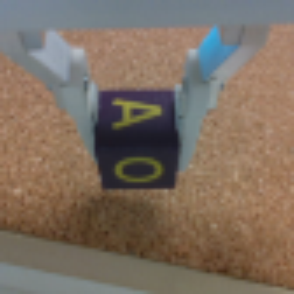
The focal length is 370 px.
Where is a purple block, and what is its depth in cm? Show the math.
Pixel: (138, 141)
Edge pixels: (96, 140), (176, 140)
Size in pixels = 176 − 96 = 80 px
True size ≈ 3.5 cm
Distance = focal length × true size / size in pixels = 370 × 3.5 / 80 = 16.2 cm
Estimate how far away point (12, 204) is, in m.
0.198
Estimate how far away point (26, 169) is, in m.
0.216
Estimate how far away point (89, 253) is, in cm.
19.7
